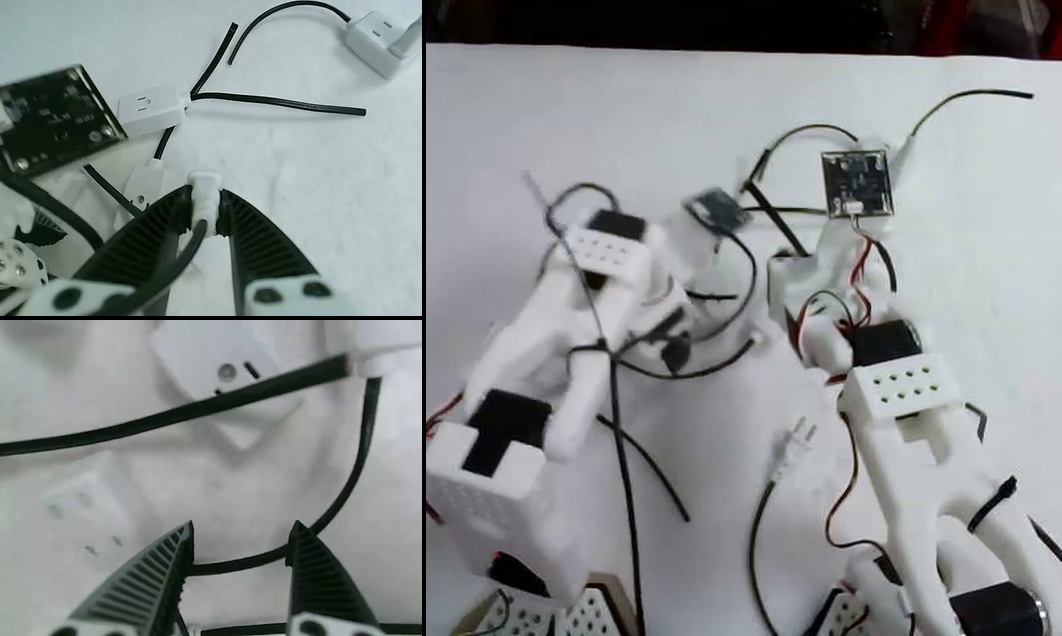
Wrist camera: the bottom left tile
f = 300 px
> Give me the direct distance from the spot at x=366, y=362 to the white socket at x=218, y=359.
4.7 cm
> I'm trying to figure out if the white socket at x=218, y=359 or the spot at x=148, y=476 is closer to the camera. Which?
the white socket at x=218, y=359
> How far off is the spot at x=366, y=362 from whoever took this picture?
9.3 cm
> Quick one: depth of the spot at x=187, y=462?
11.0 cm
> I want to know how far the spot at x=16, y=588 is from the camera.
13.9 cm
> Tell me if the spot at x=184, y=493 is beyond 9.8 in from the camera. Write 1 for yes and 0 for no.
0
